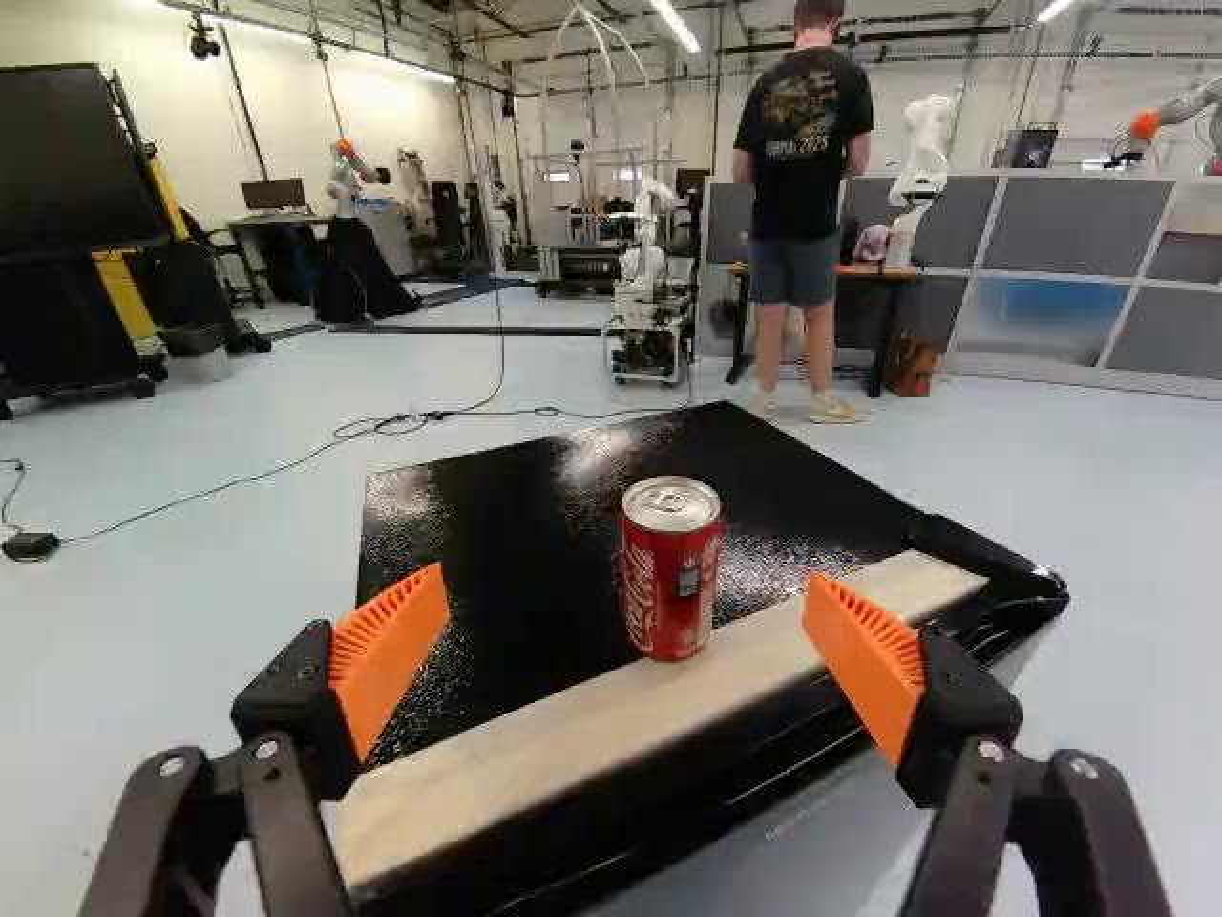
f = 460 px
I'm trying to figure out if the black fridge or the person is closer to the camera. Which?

Going with the black fridge.

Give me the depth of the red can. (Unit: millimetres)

Close to 244 millimetres.

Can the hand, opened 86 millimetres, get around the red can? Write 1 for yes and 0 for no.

1

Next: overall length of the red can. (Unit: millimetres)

Estimated 111 millimetres.

